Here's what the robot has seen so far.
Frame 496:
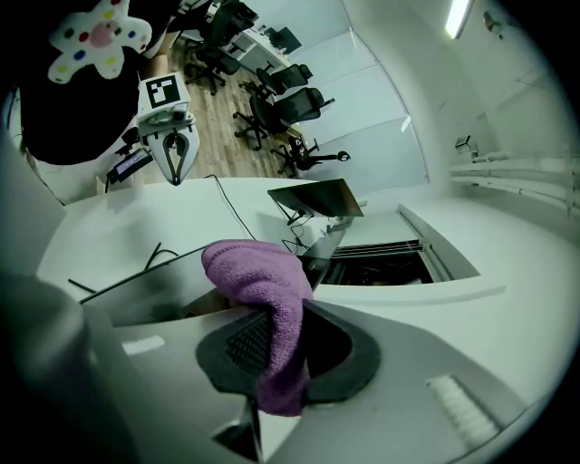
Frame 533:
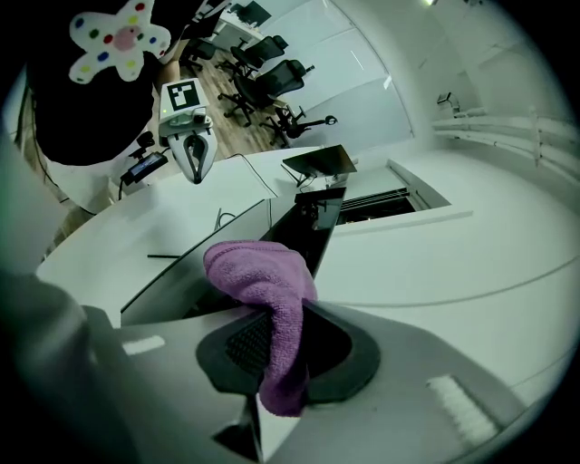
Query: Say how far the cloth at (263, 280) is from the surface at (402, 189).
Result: About 1.82 m
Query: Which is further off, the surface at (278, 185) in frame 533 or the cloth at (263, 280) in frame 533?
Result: The surface at (278, 185) in frame 533
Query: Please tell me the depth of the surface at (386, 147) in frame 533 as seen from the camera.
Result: About 2.01 m
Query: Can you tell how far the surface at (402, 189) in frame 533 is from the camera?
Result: About 1.27 m
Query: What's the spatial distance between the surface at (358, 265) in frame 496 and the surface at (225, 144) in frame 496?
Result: About 2.09 m
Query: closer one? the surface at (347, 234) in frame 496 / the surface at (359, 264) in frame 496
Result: The surface at (359, 264) in frame 496
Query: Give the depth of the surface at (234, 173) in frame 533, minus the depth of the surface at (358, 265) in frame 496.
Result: -0.70 m
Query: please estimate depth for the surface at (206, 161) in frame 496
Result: About 1.23 m
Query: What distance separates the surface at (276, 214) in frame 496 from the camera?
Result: About 0.87 m
